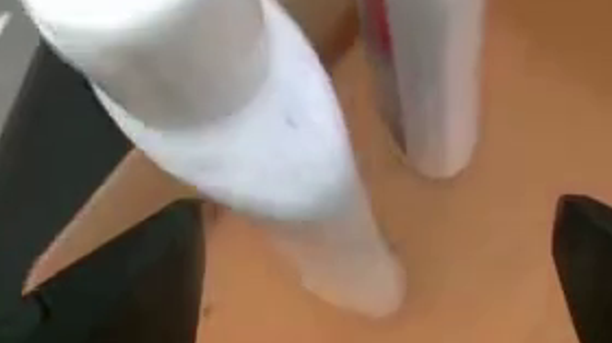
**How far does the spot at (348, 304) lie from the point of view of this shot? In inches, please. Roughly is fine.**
9

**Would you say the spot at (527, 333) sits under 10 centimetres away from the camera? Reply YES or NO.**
NO

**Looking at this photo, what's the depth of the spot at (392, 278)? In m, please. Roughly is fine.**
0.22

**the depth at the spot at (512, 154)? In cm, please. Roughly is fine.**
25

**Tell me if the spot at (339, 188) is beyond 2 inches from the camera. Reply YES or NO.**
YES

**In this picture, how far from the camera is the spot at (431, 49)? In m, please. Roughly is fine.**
0.15

